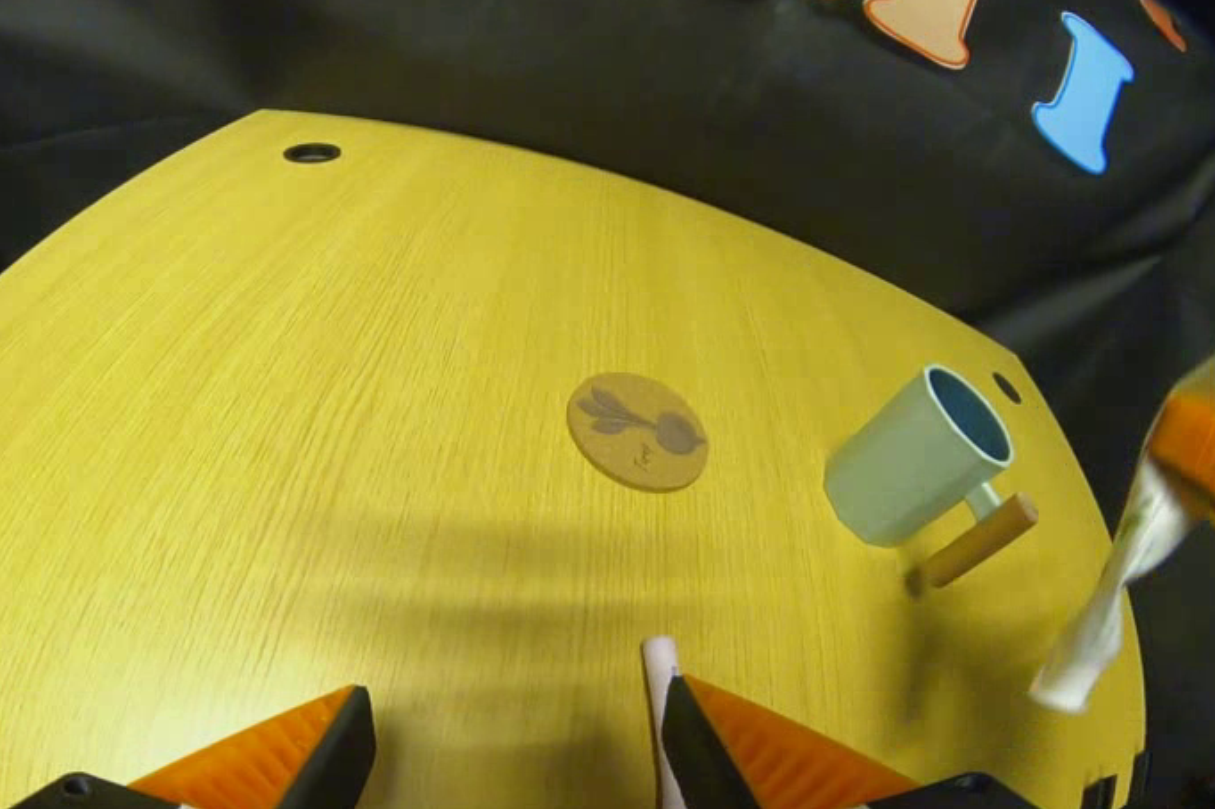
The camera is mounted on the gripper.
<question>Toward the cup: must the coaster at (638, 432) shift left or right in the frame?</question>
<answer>right</answer>
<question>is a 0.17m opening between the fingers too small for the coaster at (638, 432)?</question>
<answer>no</answer>
